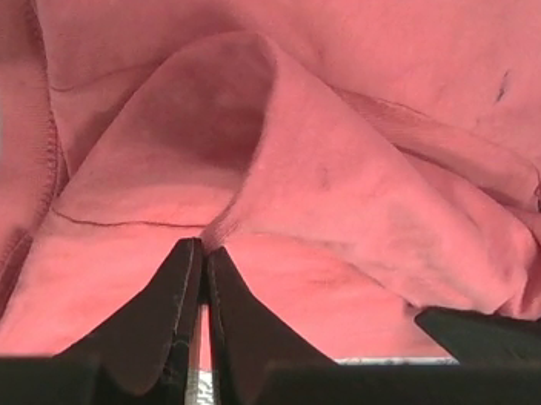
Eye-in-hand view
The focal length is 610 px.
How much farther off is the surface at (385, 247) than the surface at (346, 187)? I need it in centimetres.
3.2
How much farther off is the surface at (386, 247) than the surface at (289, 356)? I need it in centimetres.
13.1
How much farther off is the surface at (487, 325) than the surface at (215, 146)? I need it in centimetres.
7.8
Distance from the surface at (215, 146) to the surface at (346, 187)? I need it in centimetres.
4.2
